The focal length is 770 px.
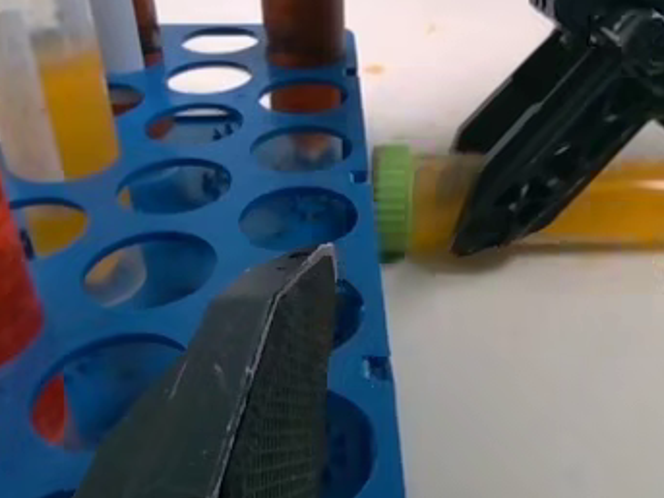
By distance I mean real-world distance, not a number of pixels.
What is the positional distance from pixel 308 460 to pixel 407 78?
0.28m

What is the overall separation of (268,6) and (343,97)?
0.04 m

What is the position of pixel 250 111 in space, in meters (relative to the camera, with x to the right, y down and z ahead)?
(-0.024, -0.042, 0.233)

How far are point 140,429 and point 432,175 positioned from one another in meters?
0.18

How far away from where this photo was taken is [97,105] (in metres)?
0.20

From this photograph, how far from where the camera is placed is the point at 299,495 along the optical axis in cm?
8.6

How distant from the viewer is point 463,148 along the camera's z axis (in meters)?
0.27

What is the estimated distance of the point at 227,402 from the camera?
6.9 cm

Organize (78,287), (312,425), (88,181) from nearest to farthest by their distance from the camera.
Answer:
1. (312,425)
2. (78,287)
3. (88,181)

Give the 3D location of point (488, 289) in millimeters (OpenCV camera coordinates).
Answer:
(46, 12, 222)

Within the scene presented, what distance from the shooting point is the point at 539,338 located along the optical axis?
8.02 inches

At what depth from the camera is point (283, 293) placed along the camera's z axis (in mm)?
83

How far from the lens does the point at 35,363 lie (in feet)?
0.48

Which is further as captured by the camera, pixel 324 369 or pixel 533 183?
pixel 533 183

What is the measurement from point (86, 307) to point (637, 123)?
151mm

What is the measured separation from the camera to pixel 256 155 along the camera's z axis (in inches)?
8.45

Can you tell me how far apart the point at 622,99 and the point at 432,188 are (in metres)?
0.06

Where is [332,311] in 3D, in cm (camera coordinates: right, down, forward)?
(0.0, 0.9, 11.0)

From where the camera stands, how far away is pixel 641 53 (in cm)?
19.2

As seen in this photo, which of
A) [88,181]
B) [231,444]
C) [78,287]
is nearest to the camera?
[231,444]

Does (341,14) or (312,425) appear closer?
(312,425)

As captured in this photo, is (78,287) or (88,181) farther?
(88,181)
